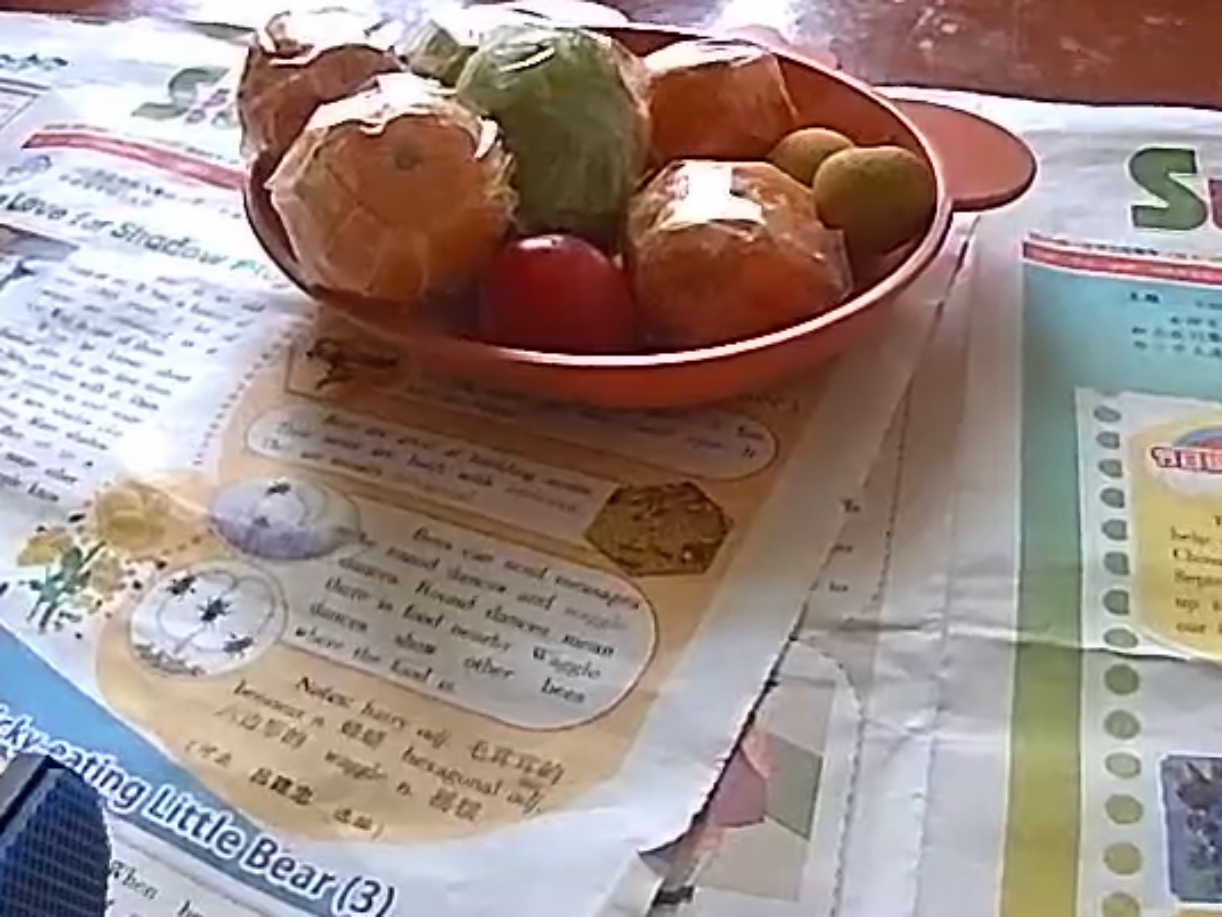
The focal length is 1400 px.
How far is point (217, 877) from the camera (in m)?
0.190
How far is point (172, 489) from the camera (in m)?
0.255
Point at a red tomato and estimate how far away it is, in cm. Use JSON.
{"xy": [573, 288], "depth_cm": 25.7}
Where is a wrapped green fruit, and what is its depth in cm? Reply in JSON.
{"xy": [550, 124], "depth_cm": 27.2}
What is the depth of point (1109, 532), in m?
0.238
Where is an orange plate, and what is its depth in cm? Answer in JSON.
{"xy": [865, 318], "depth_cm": 25.2}
